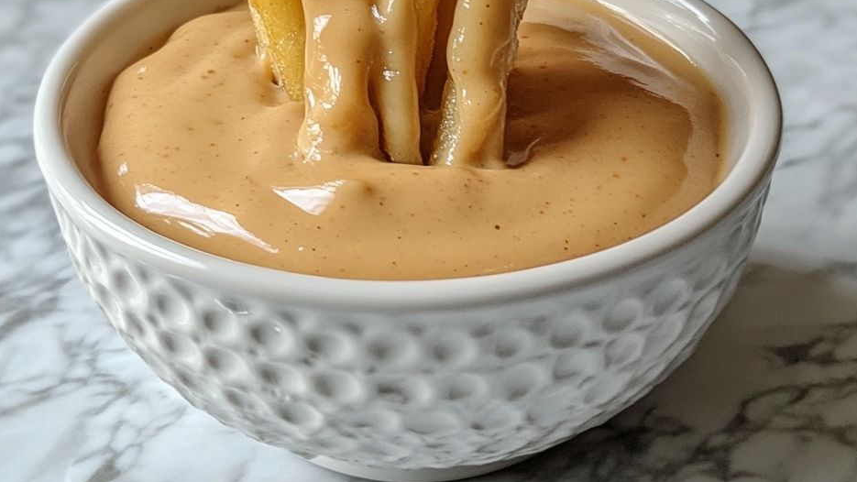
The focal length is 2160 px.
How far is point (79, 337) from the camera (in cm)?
40.0
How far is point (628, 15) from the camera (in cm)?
39.9
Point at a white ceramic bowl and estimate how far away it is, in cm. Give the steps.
Position in the image: (412, 333)
Endpoints: (74, 265), (735, 277)
Size in the image = √((735 - 74)² + (277 - 265)²) = 661 px
True size ≈ 9.9 cm
Depth = focal length × true size / size in the image = 2160 × 9.9 / 661 = 32.4 cm
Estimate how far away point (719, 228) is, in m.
0.32
